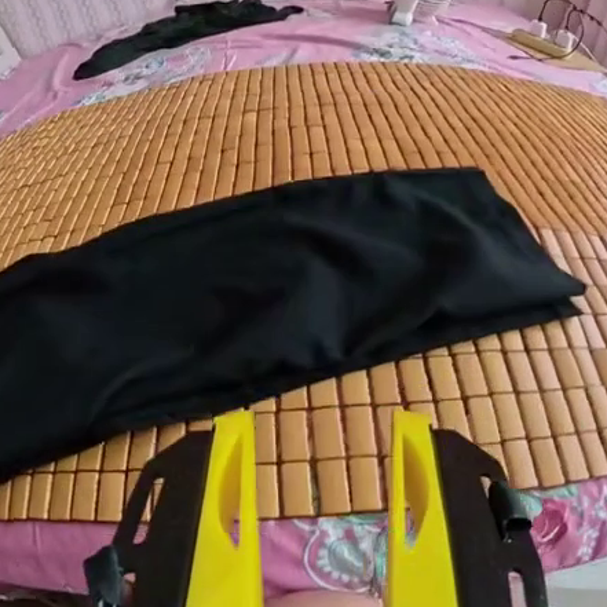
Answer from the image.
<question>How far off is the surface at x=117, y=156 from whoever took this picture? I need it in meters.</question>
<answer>I'd estimate 0.568 meters.</answer>
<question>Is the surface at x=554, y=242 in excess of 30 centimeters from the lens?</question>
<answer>yep</answer>
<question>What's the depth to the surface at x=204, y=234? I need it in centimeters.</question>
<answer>Around 39.2 centimeters.</answer>
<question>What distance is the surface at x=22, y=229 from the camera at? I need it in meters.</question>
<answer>0.487 meters.</answer>
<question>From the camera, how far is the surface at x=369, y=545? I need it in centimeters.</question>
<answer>Close to 22.1 centimeters.</answer>
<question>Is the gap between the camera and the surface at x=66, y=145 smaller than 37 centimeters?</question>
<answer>nope</answer>
